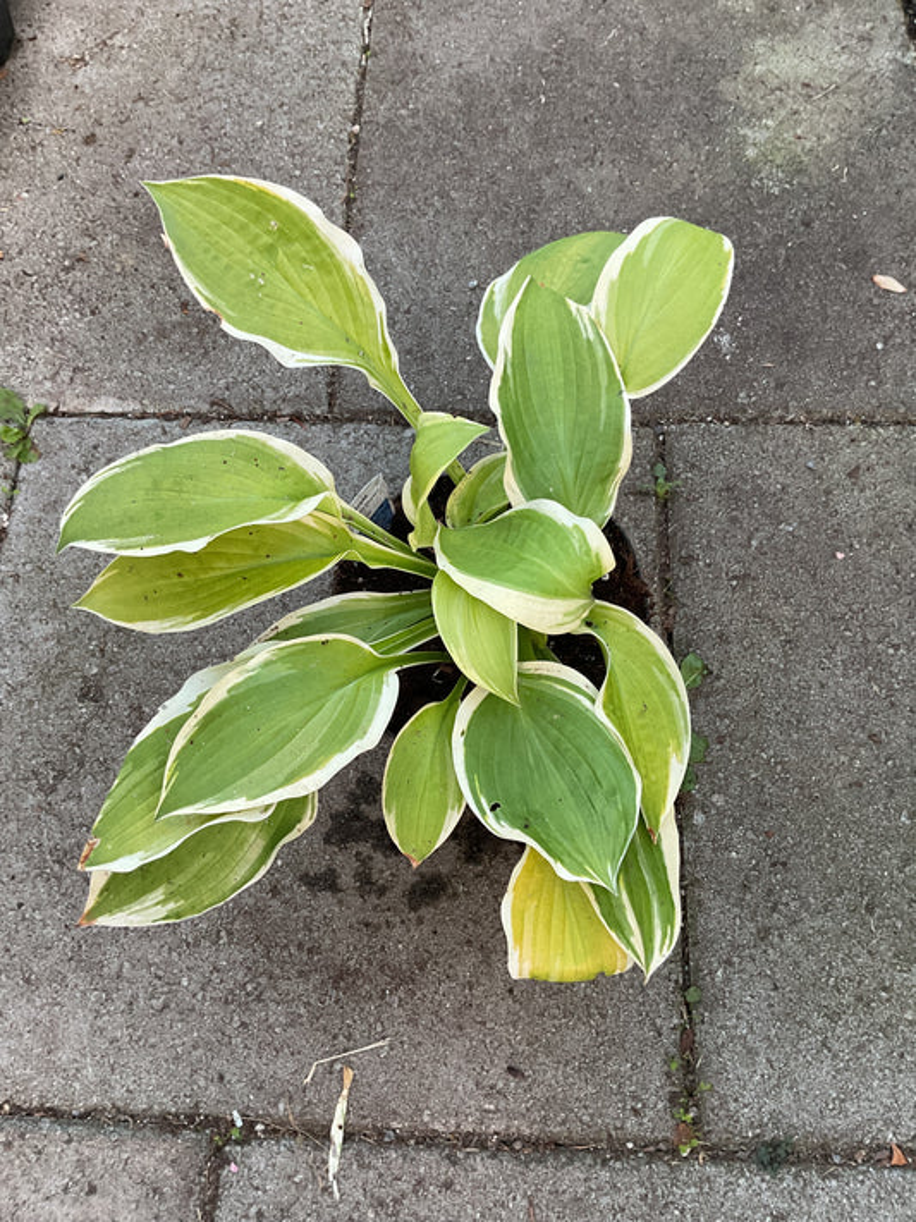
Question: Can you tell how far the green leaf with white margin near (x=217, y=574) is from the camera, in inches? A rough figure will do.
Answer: Maybe 27 in.

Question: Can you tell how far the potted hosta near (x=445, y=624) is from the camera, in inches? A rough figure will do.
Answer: Maybe 26 in.

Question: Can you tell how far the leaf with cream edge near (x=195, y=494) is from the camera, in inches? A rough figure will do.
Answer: Maybe 25 in.

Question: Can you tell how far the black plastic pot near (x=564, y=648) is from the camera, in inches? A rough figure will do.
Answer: Maybe 31 in.

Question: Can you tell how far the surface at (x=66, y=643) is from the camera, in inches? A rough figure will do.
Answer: Maybe 36 in.

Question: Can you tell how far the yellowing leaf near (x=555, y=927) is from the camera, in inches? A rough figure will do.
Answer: Maybe 28 in.

